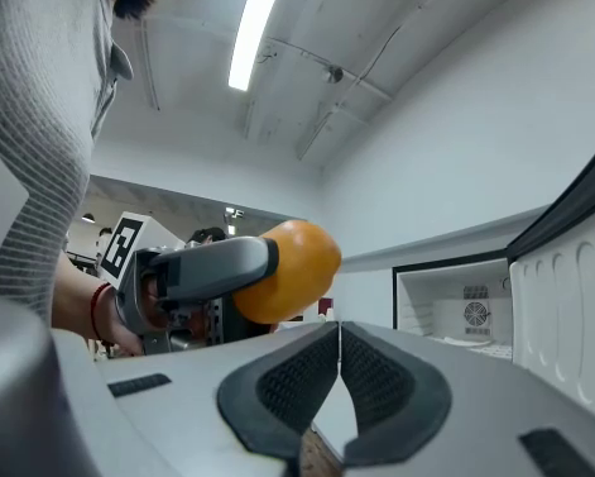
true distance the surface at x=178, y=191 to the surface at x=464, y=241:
3.00 meters
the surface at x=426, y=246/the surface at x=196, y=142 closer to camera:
the surface at x=426, y=246
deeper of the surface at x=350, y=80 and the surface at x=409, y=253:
the surface at x=350, y=80
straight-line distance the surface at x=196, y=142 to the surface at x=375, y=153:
2.41 meters
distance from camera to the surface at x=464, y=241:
0.87 meters
